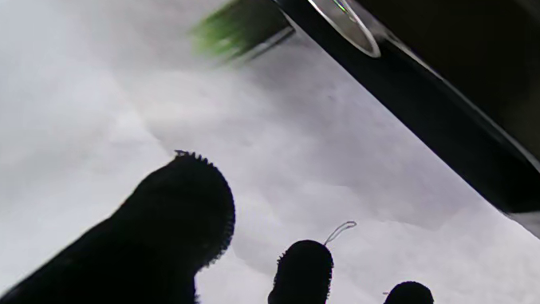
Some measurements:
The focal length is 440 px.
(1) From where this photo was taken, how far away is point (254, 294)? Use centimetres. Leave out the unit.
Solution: 42.6
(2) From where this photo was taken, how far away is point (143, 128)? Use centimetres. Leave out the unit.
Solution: 51.6
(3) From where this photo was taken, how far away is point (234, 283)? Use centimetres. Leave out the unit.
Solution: 43.4
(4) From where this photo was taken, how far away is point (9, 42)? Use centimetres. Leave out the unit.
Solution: 61.4
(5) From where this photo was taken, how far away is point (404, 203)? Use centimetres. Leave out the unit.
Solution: 40.8
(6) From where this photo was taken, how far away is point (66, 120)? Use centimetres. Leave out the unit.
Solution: 54.7
